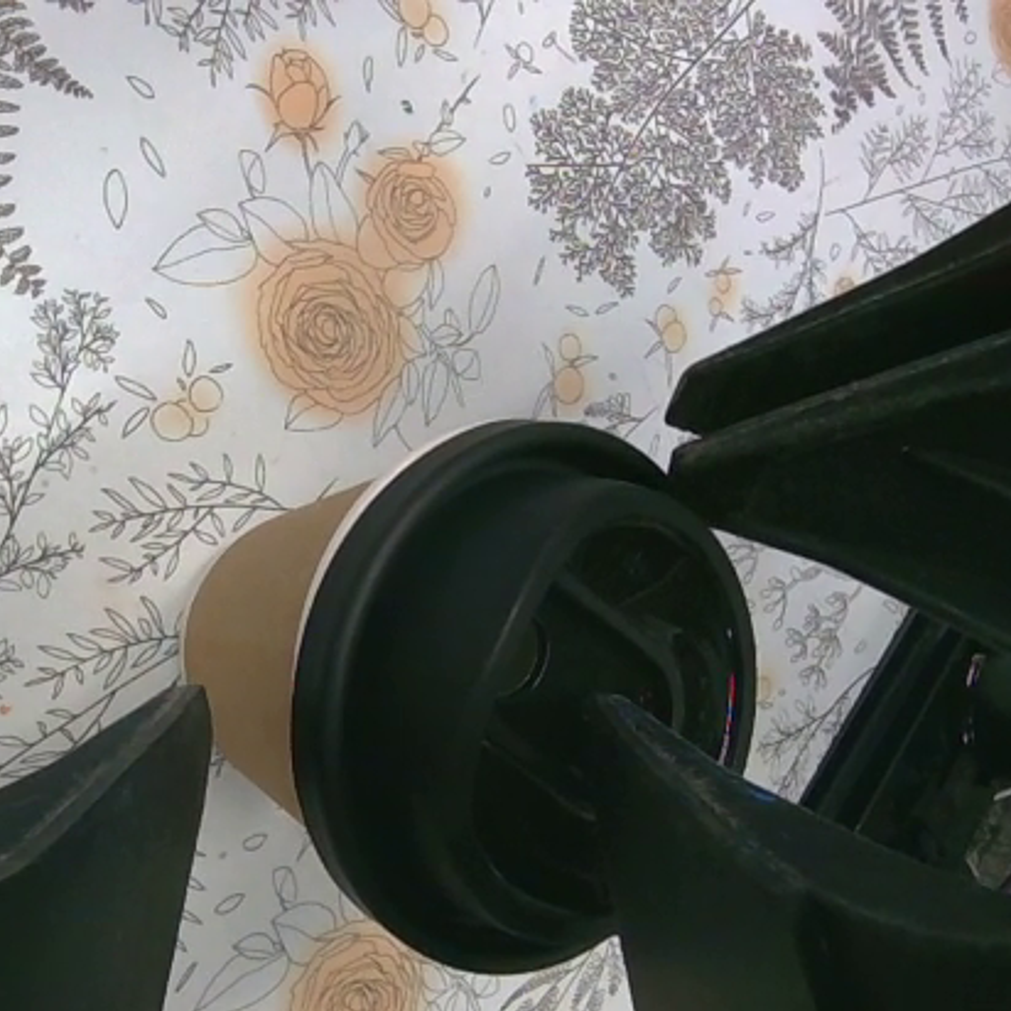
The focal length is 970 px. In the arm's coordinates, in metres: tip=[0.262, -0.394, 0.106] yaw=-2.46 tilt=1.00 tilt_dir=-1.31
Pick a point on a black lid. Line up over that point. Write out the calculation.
Black lid: at (528, 575)
Where the gripper would land: (394, 714)
Offset right in the picture ≈ 0.004 m
Offset up in the picture ≈ 0.021 m
Picture right, in the arm's axes = (cos(yaw), sin(yaw)) = (cos(-2.46), sin(-2.46)) = (-0.777, -0.630)
Picture up, in the arm's axes = (-sin(yaw), cos(yaw)) = (0.630, -0.777)
Move = offset right · picture right + offset up · picture up = 0.004 · (-0.777, -0.630) + 0.021 · (0.630, -0.777) = (0.010, -0.019) m
New position = tip + move = (0.262, -0.394) + (0.010, -0.019) = (0.272, -0.413) m
Distance to move = √(0.010² + (-0.019)²) = 0.021 m
Lined up already (within 0.02 m)? 0.021 ≥ 0.02, so no
